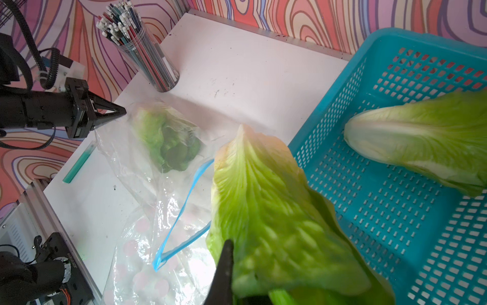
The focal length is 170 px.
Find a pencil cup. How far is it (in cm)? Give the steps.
Position in the image: (142, 51)
Opposite edges: (138, 68), (162, 51)
Size in pixels = √((162 - 138)² + (68 - 51)²) = 29 px
True size ≈ 7.2 cm
Depth = focal length × true size / size in pixels = 170 × 7.2 / 29 = 42.2 cm
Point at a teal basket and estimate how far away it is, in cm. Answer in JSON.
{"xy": [415, 227], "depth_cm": 27.0}
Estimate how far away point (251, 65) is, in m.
0.459
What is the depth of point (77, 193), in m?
0.462
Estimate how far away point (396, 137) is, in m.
0.252
